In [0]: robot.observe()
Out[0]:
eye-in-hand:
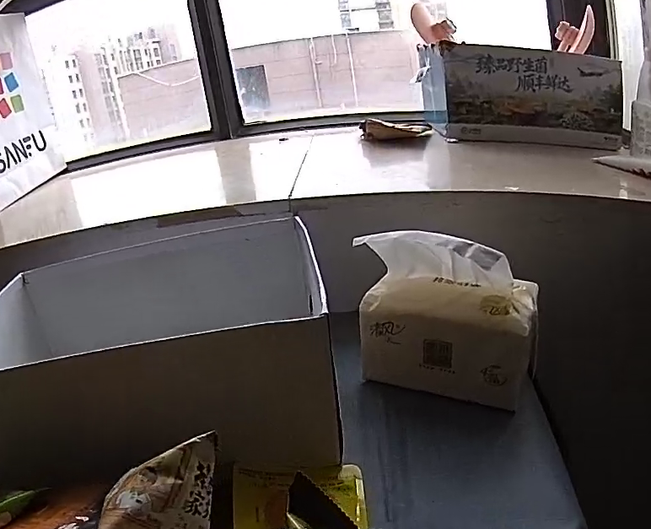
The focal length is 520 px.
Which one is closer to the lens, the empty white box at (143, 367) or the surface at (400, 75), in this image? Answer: The empty white box at (143, 367)
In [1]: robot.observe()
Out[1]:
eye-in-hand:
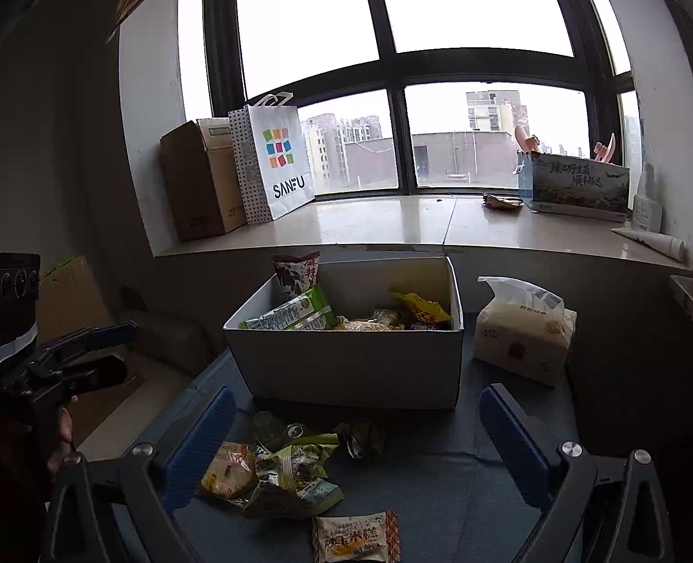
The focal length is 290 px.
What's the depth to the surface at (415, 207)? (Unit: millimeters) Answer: 782 mm
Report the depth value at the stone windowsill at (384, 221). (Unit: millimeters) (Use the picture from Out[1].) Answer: 671 mm
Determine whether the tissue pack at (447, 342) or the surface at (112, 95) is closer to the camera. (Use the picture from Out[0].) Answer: The tissue pack at (447, 342)
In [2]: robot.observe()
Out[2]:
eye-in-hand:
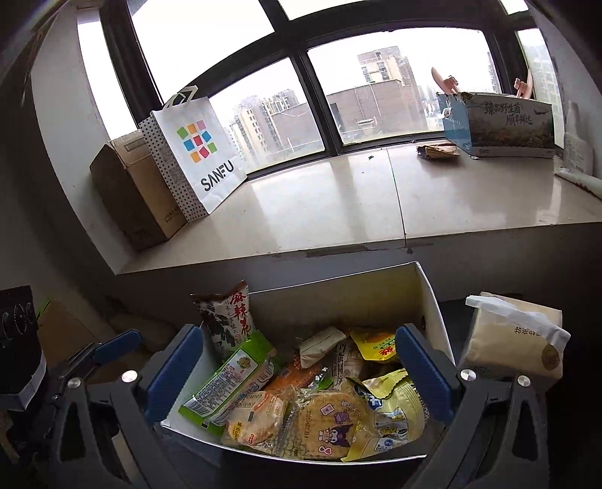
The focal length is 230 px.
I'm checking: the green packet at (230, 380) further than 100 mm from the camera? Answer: Yes
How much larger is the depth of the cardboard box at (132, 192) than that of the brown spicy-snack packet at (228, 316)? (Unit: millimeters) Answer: 281 mm
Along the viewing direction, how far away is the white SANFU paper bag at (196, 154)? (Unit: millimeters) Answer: 663 mm
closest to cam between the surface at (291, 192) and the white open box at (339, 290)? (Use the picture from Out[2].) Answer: The white open box at (339, 290)
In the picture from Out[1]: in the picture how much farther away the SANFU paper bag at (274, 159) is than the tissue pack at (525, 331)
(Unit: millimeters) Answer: 602 mm
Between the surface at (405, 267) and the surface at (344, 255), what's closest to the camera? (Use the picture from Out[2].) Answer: The surface at (405, 267)
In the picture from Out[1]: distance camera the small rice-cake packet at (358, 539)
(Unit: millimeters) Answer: 179 mm
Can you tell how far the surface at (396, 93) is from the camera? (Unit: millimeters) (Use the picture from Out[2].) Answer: 561 mm
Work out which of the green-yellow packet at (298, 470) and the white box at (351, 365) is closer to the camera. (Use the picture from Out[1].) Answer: The green-yellow packet
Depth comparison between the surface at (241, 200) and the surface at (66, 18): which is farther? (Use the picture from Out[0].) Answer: The surface at (66, 18)
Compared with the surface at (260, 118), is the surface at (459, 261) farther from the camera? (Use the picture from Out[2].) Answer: No
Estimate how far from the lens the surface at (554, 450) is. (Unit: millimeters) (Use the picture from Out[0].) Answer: 345 mm
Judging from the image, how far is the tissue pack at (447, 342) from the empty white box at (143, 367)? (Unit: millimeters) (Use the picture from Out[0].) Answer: 222 mm
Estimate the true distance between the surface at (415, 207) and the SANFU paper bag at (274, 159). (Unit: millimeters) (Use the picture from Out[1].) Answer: 501 mm
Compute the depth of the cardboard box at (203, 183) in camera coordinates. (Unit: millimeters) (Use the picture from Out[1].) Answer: 814 mm
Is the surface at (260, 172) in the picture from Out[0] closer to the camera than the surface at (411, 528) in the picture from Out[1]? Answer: No
